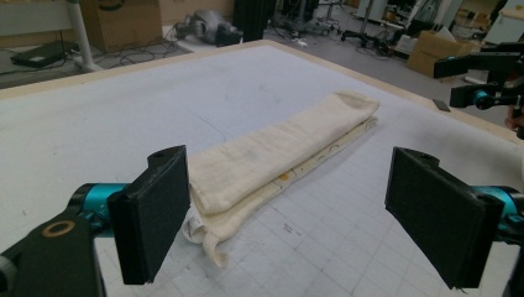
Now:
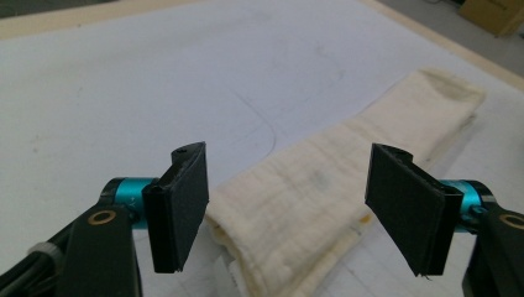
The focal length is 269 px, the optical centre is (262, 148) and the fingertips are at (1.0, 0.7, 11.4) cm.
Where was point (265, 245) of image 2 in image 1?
[211, 188]
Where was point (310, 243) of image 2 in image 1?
[242, 186]
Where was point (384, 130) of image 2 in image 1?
[301, 127]
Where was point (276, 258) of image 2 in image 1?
[219, 196]
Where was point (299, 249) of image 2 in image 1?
[235, 191]
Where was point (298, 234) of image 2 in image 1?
[234, 183]
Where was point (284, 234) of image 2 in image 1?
[225, 184]
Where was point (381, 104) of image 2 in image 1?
[301, 113]
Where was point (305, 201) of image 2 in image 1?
[241, 166]
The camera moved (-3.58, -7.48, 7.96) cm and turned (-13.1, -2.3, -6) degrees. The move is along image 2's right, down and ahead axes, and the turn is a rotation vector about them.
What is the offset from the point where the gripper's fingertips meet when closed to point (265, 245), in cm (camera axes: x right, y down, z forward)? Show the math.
Same point in image 1: (211, 188)
Lens distortion: small
Corrected for the turn = (211, 188) rotated by (13.1, 2.3, 6) degrees = (222, 121)
Disparity in y = 121 − 245 = -124 px
Pixels from centre = 121 − 148 = -27 px
Depth = (focal length × move down − pixels from centre × move ahead) ÷ disparity = (269 × (-7.48) − (-27) × 7.96) ÷ (-124) = (-2012.12 − (-214.92)) ÷ (-124) = -1797.2 ÷ (-124) = 14.5 cm
Right of the camera = (x − centre x) × depth ÷ focal length = (265 − 262) × 14.5 ÷ 269 = 0.2 cm
Down from the camera = (y − centre y) × depth ÷ focal length = (245 − 148) × 14.5 ÷ 269 = 5.2 cm
Offset = (right, down, depth) − fingertips = (0.2, 5.2, 14.5) − (1.0, 0.7, 11.4) = (-0.8, 4.5, 3.1) cm
Between the fingers? no
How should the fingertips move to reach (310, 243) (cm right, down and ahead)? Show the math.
Same point in image 1: (242, 186)
Lens distortion: small
Corrected for the turn = (242, 186) rotated by (13.1, 2.3, 6) degrees = (252, 123)
Disparity in y = 123 − 243 = -120 px
Pixels from centre = 123 − 148 = -25 px
Depth = (focal length × move down − pixels from centre × move ahead) ÷ disparity = (269 × (-7.48) − (-25) × 7.96) ÷ (-120) = (-2012.12 − (-199)) ÷ (-120) = -1813.12 ÷ (-120) = 15.1 cm
Right of the camera = (x − centre x) × depth ÷ focal length = (310 − 262) × 15.1 ÷ 269 = 2.7 cm
Down from the camera = (y − centre y) × depth ÷ focal length = (243 − 148) × 15.1 ÷ 269 = 5.3 cm
Offset = (right, down, depth) − fingertips = (2.7, 5.3, 15.1) − (1.0, 0.7, 11.4) = (1.7, 4.6, 3.7) cm
Between the fingers? no
